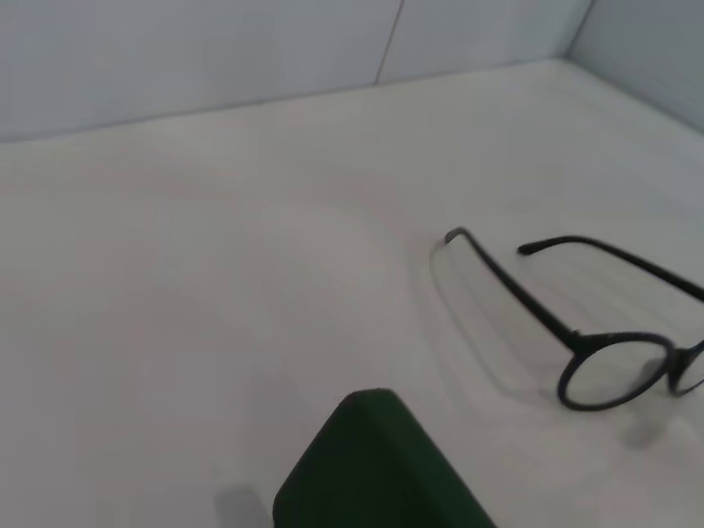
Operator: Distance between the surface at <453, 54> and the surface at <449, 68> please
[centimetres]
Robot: 1.7 cm
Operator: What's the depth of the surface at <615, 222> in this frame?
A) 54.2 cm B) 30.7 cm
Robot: A
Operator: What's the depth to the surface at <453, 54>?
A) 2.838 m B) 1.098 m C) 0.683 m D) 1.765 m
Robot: C
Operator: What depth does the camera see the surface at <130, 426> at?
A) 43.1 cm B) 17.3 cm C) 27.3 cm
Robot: C
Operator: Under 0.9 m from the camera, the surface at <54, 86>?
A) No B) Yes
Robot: B
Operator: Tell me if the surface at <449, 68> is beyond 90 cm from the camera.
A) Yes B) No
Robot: B
